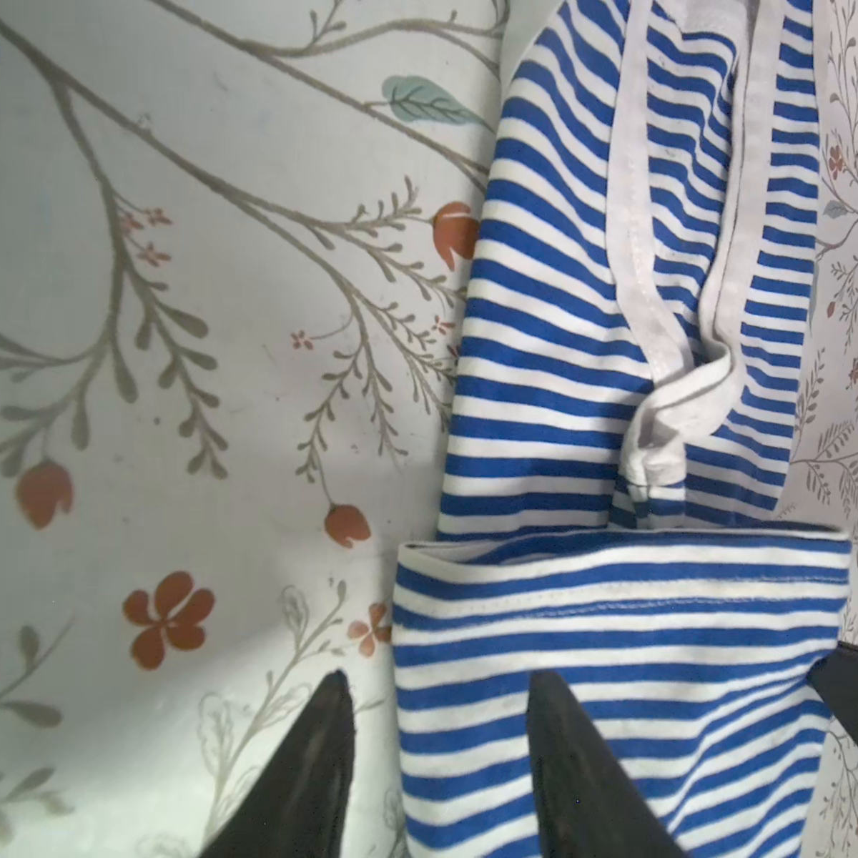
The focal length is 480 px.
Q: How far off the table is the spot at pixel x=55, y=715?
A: 0 millimetres
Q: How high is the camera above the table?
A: 108 millimetres
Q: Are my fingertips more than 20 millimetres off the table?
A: Yes
